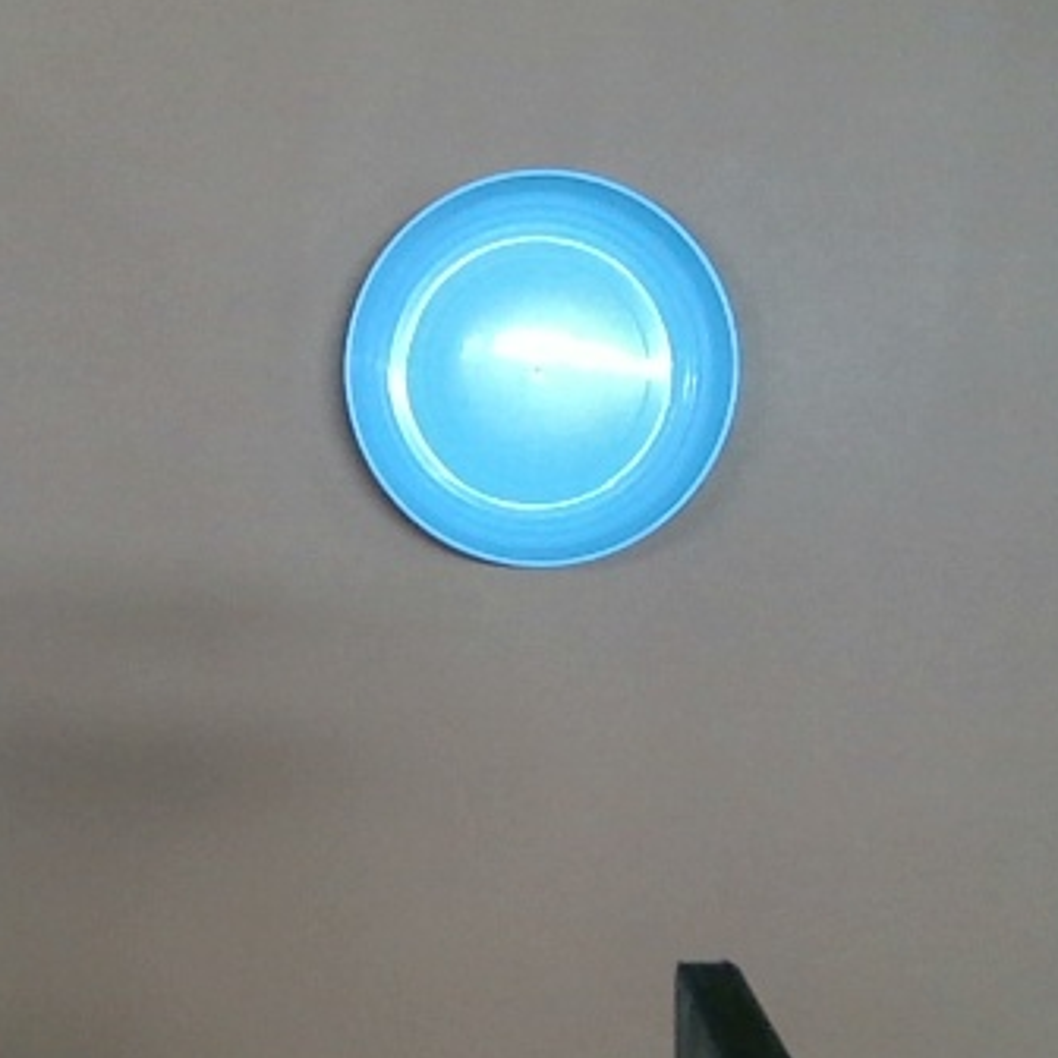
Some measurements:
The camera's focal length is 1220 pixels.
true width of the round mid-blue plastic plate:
7.8 inches
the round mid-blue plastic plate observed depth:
24.6 inches
